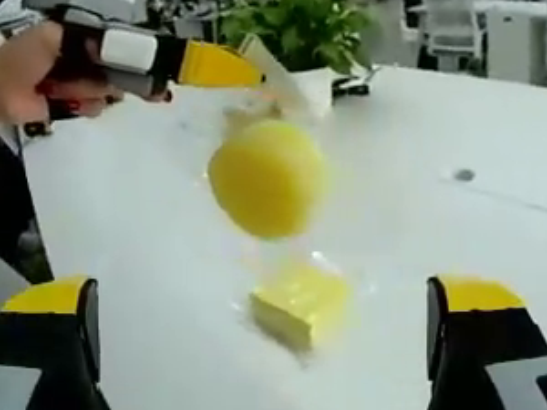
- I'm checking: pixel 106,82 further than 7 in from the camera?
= Yep.
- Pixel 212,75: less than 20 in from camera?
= Yep.
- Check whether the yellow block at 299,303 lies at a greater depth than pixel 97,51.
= Yep.
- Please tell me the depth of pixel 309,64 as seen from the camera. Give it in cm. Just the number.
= 82
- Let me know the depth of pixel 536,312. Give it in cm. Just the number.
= 34
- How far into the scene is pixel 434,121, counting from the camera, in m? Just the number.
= 0.80
